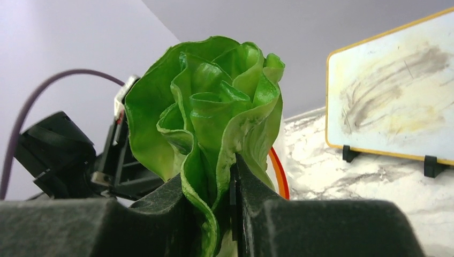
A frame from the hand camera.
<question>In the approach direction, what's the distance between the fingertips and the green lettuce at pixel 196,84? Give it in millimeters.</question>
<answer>28</answer>
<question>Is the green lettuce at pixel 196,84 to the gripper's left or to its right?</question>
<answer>left</answer>
